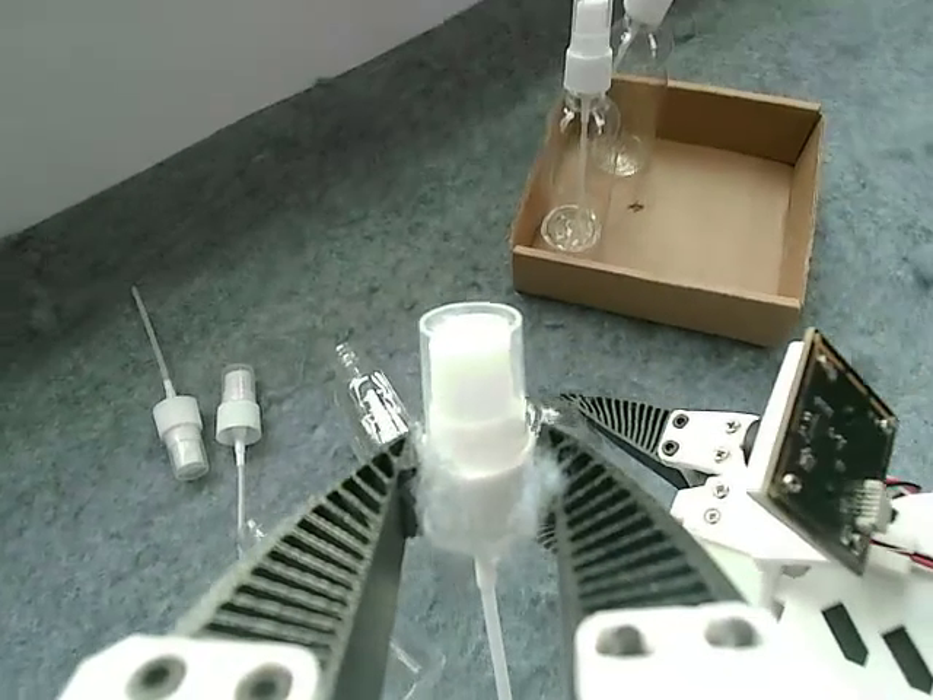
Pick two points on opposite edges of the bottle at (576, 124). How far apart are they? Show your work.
Real size ≈ 3.5 cm
Endpoints: (551, 122), (617, 129)
Size in the image = √((617 - 551)² + (129 - 122)²) = 66 px
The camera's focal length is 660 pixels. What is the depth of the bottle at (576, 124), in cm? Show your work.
Distance from the camera = focal length × real size / size in the image = 660 × 3.5 / 66 = 35.0 cm
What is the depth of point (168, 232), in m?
0.439
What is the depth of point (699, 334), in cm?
37.4
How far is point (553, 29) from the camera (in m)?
0.509
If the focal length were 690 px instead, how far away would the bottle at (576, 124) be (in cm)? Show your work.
Distance from the camera = focal length × real size / size in the image = 690 × 3.5 / 66 = 36.6 cm
